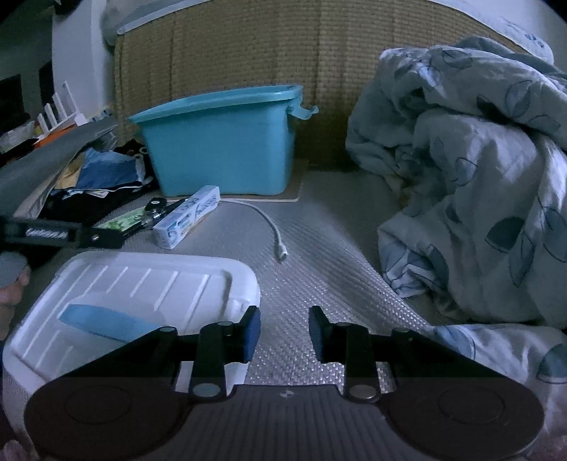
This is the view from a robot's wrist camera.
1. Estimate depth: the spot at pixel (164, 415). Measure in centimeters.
4.4 cm
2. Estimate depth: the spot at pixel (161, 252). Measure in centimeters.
29.1 cm
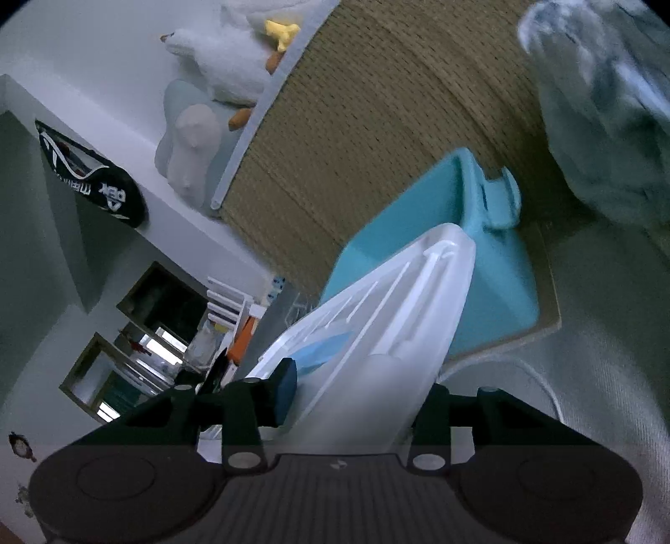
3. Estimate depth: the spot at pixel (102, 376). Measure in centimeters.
307.4 cm
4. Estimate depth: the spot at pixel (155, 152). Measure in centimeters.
75.1 cm
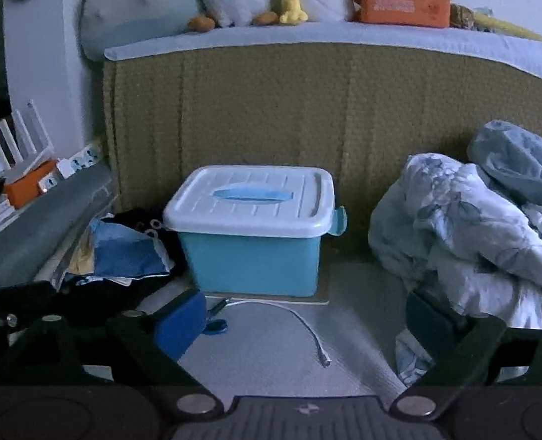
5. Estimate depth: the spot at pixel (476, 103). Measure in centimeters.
62.6 cm
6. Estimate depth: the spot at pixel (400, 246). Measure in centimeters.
59.2 cm
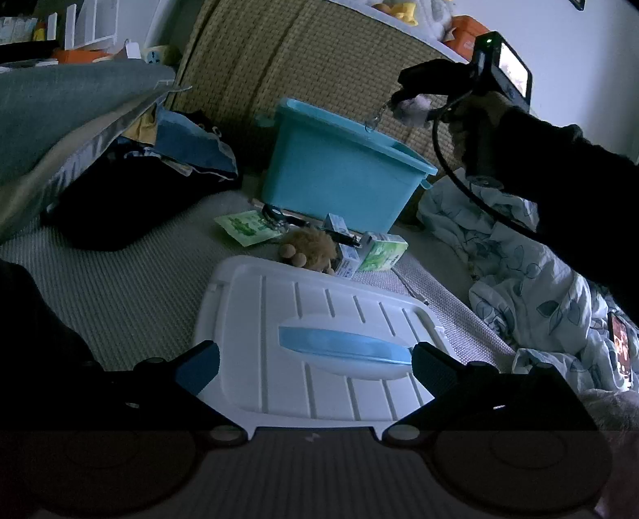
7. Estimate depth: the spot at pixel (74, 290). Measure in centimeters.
19.0 cm
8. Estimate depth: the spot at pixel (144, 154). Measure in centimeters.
32.9 cm
